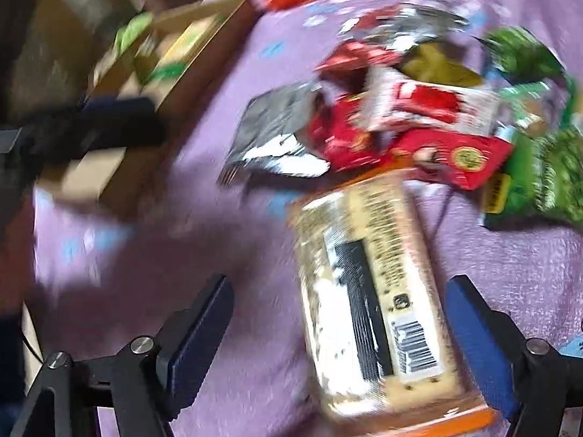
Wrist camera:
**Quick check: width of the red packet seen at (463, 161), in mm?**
It's about 25 mm across.

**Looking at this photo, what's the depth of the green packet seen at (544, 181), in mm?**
Depth: 124 mm.

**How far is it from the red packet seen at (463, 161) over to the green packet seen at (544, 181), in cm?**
Looks like 3.9 cm.

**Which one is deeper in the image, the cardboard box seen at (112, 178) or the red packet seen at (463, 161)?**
It would be the cardboard box.

